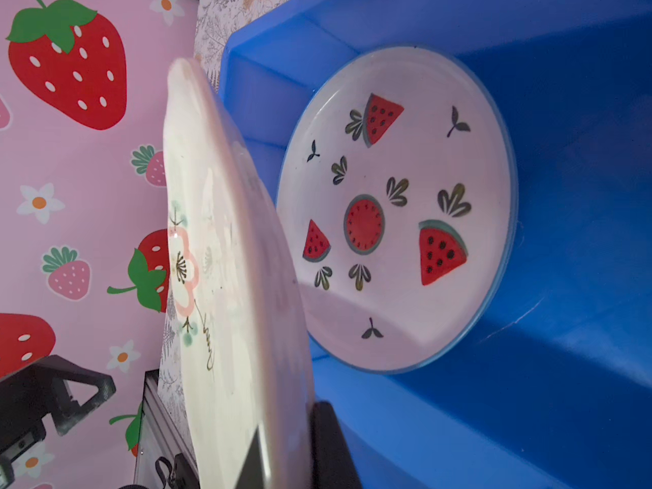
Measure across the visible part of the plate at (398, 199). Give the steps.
Physical size ≈ 18.5 cm
Opposite edges: (362, 56), (439, 355)
Apparent size = √((439 - 362)² + (355 - 56)²) = 309 px
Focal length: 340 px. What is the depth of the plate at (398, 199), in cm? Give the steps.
Depth = focal length · physical size / apparent size = 340 · 18.5 / 309 = 20.4 cm
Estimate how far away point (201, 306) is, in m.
0.17
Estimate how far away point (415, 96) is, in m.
0.21
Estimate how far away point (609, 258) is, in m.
0.16
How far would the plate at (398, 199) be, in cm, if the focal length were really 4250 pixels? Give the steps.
Depth = focal length · physical size / apparent size = 4250 · 18.5 / 309 = 254.4 cm
